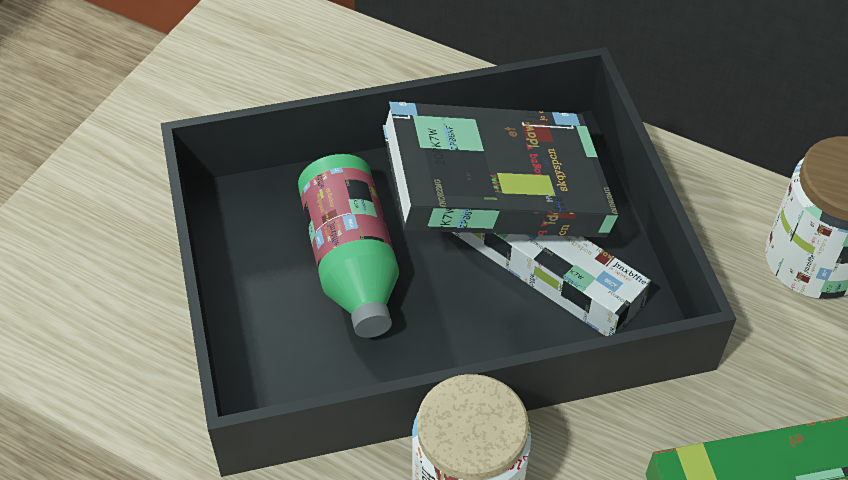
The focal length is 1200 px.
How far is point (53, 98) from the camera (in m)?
2.04
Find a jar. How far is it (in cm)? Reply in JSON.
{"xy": [471, 432], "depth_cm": 80.8}
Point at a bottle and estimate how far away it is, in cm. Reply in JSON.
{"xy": [350, 239], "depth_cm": 96.1}
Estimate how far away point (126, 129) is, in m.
1.12
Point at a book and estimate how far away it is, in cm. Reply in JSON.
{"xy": [496, 171], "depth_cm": 95.7}
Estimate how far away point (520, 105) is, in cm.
110.5
